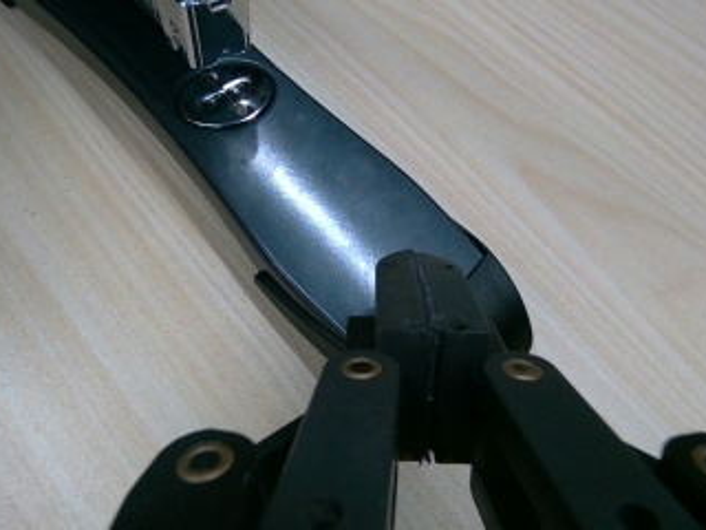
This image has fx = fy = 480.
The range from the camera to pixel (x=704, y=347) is 14 centimetres.
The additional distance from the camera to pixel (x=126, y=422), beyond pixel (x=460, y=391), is 4 centimetres.
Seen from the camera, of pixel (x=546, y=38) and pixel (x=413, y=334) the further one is pixel (x=546, y=38).
